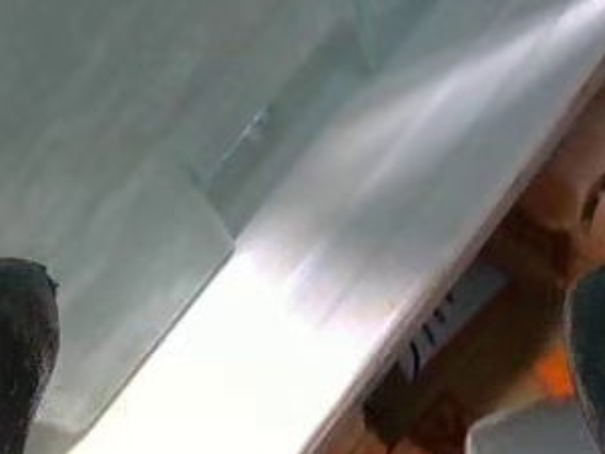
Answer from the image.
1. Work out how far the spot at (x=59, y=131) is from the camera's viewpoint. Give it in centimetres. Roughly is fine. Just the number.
28
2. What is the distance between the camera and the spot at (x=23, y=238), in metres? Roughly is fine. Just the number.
0.28
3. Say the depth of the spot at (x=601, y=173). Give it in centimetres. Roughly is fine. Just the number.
41
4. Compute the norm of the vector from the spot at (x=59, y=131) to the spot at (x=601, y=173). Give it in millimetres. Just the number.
262
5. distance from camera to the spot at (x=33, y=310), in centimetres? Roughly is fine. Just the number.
9
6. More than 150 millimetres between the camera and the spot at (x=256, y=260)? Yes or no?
Yes
